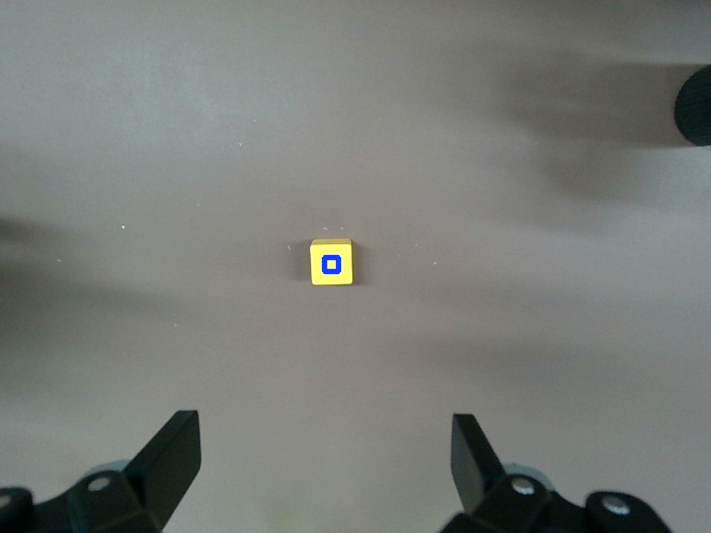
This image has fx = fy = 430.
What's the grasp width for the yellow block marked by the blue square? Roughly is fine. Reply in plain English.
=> The width across the yellow block marked by the blue square works out to 5 centimetres.
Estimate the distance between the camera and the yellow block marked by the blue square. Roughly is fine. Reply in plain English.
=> The yellow block marked by the blue square sits 52 centimetres from the camera.
